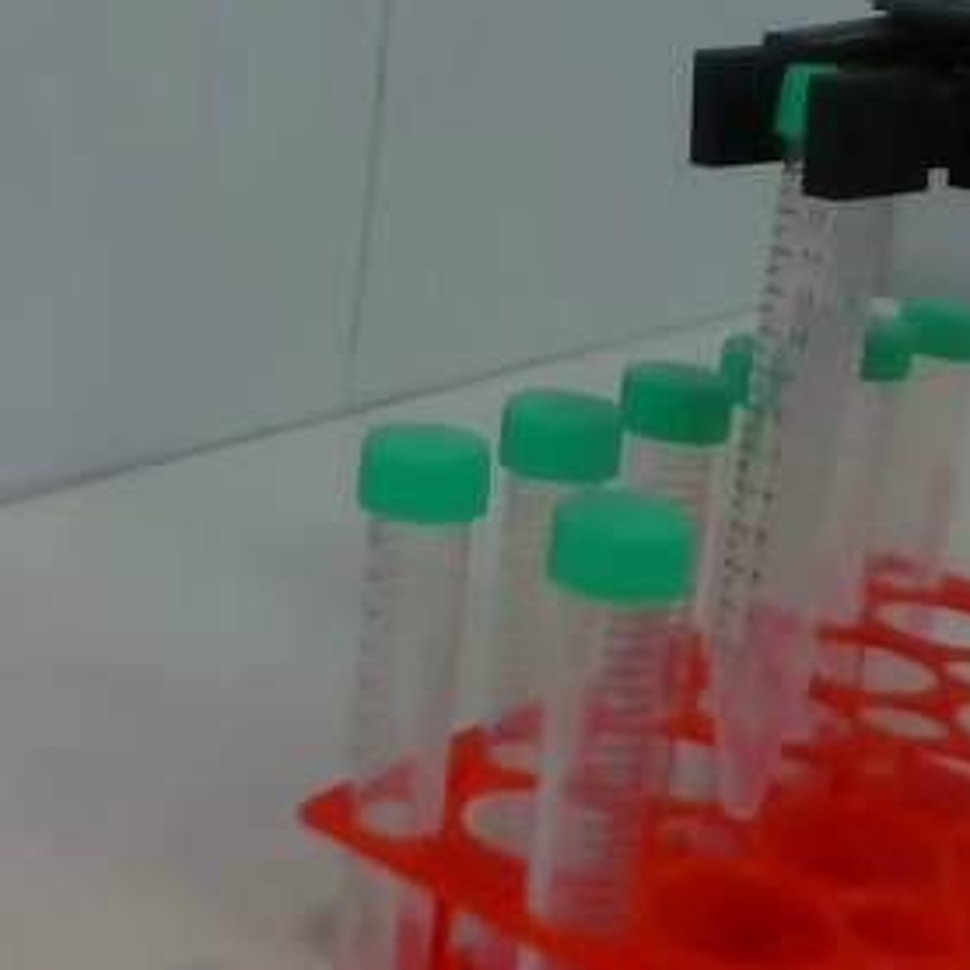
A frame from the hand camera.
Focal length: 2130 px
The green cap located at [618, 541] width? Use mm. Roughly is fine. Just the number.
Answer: 20
